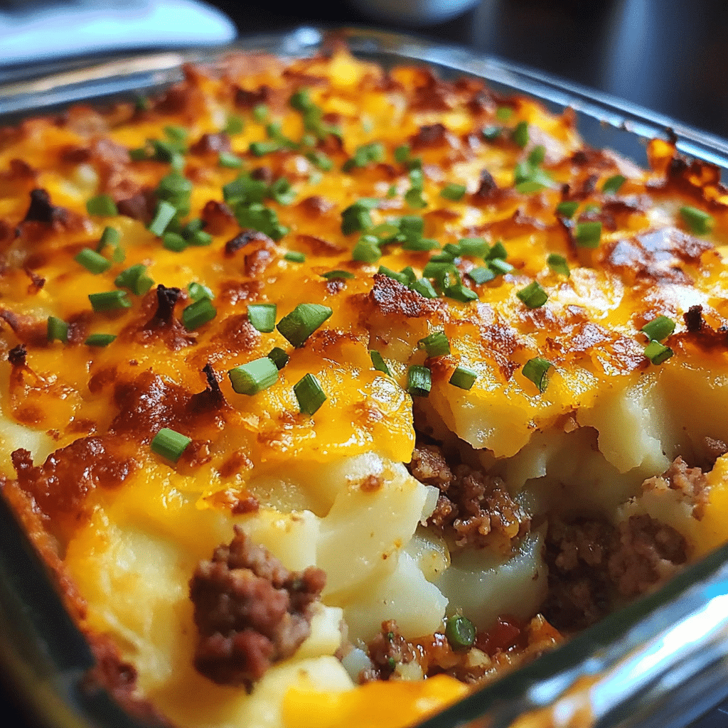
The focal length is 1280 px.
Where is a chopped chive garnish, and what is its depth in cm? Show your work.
Pixel: (303, 323)
Endpoints: (281, 335), (327, 306)
Size in pixels = sqrt((327 - 281)^2 + (335 - 306)^2) = 54 px
True size ≈ 1.0 cm
Depth = focal length * true size / size in pixels = 1280 * 1.0 / 54 = 23.7 cm
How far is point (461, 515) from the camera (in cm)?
23.6
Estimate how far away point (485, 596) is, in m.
0.235
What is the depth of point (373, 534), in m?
0.217
